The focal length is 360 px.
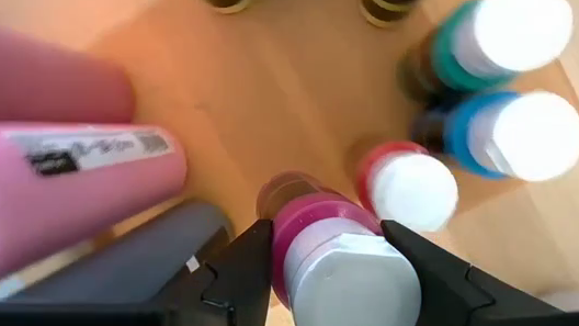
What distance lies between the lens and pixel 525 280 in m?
0.21

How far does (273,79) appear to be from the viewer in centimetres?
21.3

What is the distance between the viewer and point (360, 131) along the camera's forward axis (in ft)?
0.69

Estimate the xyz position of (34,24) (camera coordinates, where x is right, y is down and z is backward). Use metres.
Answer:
(-0.158, -0.085, -0.221)

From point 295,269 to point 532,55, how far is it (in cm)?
9.4

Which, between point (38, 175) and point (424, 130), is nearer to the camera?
point (38, 175)

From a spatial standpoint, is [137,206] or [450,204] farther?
[137,206]

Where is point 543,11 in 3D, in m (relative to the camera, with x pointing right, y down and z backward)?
(0.074, -0.044, -0.104)

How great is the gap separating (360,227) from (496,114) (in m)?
0.07

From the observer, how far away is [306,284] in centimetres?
7.2

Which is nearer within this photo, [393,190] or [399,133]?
[393,190]

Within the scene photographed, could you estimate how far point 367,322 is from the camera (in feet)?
0.24

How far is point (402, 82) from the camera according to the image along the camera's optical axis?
206mm

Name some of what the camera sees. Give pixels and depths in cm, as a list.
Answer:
- white cap [345,274]: 7.2 cm

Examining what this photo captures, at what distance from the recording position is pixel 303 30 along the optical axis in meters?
0.21

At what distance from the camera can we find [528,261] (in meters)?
0.21

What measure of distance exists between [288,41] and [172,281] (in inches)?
5.73

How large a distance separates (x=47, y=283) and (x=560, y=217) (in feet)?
0.83
